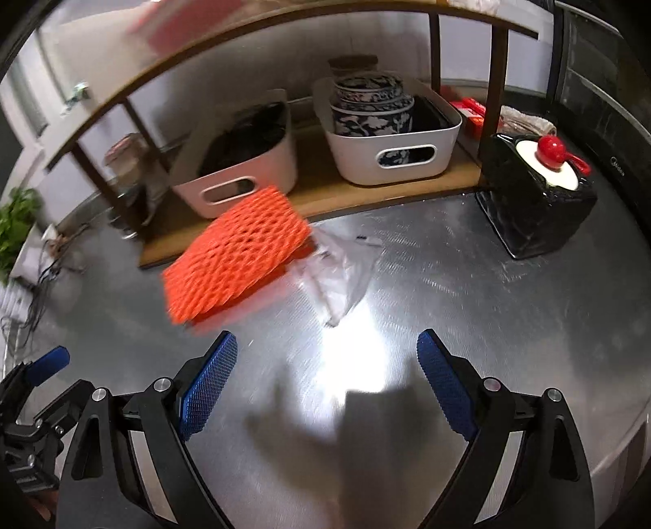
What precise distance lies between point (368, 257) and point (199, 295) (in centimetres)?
14.9

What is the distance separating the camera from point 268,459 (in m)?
0.14

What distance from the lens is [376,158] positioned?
21.1 cm

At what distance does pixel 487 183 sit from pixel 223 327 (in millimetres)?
283

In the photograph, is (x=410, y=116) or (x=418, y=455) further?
(x=410, y=116)

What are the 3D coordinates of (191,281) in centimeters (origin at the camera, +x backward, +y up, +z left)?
(-19.6, -1.2, 11.5)

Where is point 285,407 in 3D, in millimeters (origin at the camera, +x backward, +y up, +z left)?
(-160, -101, 29)

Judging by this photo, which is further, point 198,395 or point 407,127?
point 407,127

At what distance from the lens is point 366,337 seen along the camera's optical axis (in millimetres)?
178

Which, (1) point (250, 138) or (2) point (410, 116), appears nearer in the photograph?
(2) point (410, 116)

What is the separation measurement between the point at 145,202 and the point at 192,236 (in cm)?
12.4

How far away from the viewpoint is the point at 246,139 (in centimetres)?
30.1

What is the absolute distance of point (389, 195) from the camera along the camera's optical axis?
23.7cm

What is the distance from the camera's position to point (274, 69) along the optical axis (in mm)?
286

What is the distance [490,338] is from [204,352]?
236 mm

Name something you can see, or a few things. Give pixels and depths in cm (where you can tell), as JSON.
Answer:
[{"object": "black box", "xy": [533, 208], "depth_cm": 14.1}, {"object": "crumpled clear plastic bag", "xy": [342, 273]}]

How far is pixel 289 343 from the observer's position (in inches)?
7.31

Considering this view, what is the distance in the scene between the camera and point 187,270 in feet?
0.65
